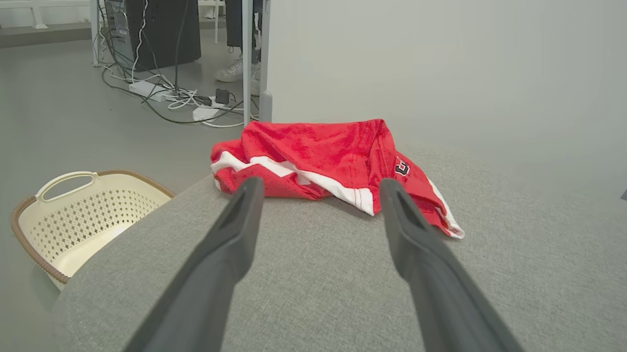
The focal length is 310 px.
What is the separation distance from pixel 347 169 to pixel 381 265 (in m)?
0.120

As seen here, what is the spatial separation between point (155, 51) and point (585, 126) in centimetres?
219.1

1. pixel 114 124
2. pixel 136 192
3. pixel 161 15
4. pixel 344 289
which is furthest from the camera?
pixel 161 15

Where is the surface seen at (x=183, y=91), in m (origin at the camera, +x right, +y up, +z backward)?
(-0.673, 0.445, -1.624)

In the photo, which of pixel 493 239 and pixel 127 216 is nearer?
pixel 493 239

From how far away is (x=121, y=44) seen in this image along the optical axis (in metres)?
1.909

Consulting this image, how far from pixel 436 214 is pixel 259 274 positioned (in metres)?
0.166

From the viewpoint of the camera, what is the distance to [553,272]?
256 mm

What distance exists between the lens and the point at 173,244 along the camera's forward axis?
272 mm

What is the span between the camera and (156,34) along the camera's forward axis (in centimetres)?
190.6

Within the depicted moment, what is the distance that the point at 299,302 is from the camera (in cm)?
22.6

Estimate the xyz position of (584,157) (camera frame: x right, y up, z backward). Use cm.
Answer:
(60.2, 4.1, -63.0)

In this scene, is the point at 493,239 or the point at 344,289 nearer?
the point at 344,289

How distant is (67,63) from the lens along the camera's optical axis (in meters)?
1.925

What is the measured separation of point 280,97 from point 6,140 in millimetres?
1102

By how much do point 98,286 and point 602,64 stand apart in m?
0.856

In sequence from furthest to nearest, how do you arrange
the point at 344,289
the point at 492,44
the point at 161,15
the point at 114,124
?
the point at 161,15 > the point at 114,124 > the point at 492,44 > the point at 344,289

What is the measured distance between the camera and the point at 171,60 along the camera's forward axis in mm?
2071

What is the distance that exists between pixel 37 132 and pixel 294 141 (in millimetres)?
1415

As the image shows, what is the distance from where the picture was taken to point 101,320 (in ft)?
0.688

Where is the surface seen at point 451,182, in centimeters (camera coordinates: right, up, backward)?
(17.6, -0.8, -37.8)

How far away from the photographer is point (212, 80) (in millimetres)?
1857

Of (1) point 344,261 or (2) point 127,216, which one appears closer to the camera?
(1) point 344,261
